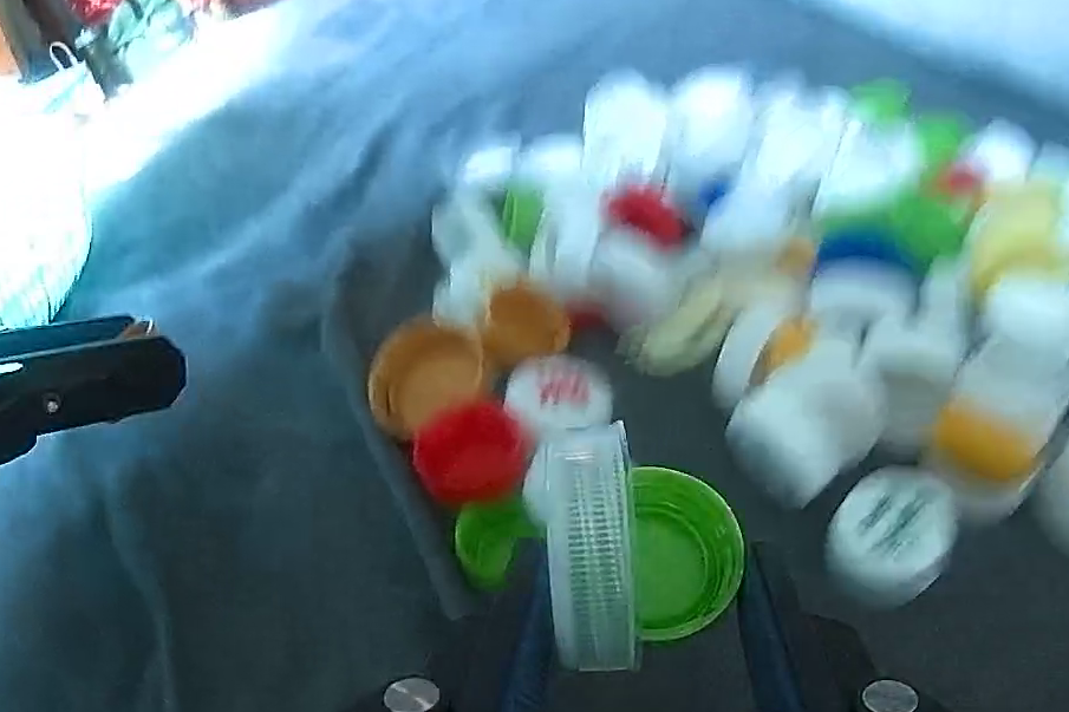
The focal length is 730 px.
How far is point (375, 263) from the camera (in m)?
0.289
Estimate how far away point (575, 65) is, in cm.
43.2
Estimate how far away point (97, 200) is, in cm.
43.9
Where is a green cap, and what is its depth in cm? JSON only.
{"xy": [680, 553], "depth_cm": 11.6}
